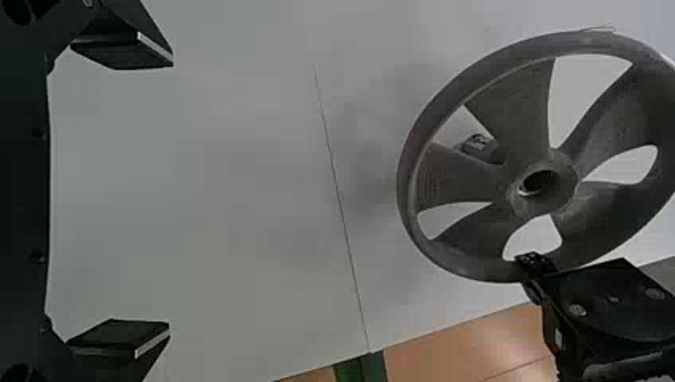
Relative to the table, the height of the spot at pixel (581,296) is 21.3 cm.
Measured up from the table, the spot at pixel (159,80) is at 0.0 cm.
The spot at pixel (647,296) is 23.3 cm above the table.
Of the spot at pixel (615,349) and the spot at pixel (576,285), the spot at pixel (615,349) is higher.
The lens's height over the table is 42.1 cm.
